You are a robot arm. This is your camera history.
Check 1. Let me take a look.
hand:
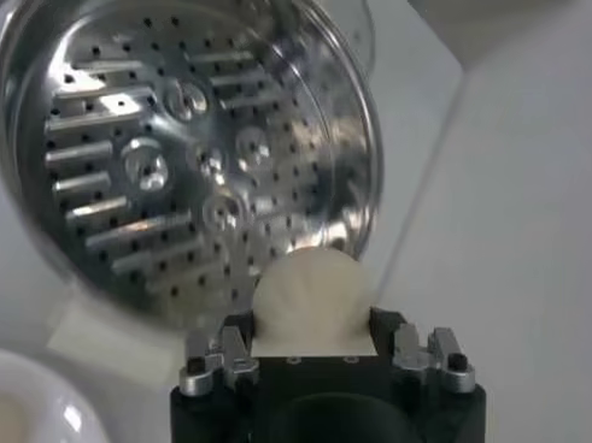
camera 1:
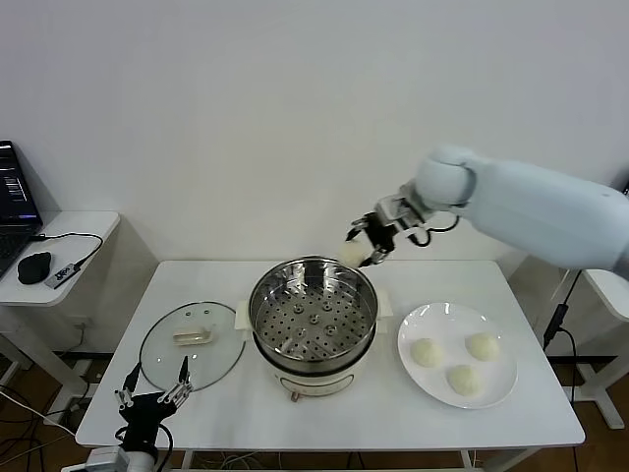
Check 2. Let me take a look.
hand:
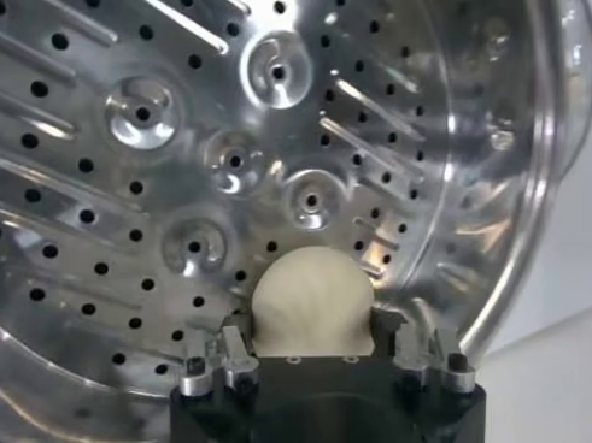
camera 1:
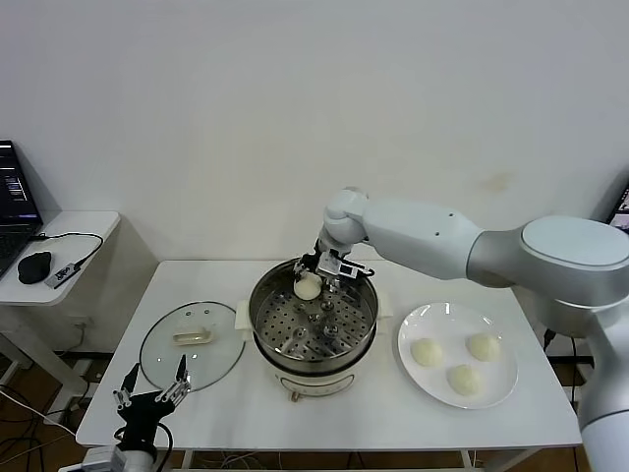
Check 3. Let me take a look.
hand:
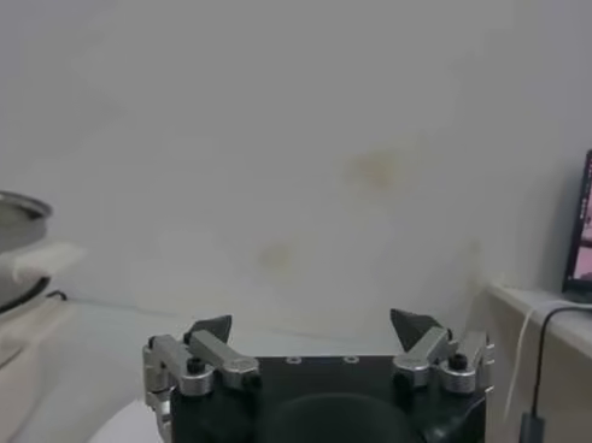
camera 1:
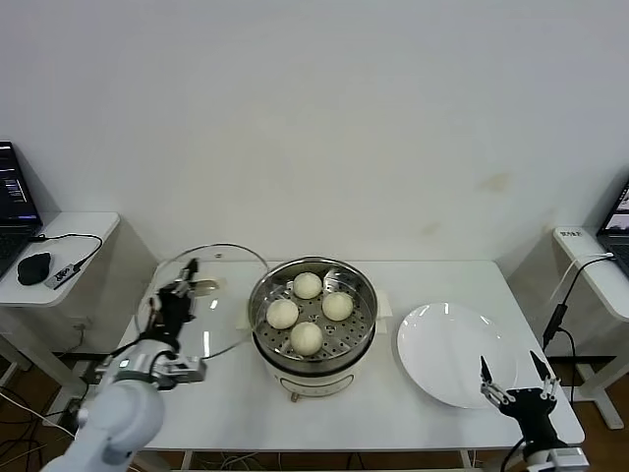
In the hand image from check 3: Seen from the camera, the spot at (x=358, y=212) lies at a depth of 27.3 inches.
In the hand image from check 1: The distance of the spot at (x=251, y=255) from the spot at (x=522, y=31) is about 28.5 inches.
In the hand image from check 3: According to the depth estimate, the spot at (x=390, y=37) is 25.6 inches from the camera.
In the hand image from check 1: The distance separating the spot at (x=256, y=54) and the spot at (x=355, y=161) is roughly 5.8 inches.
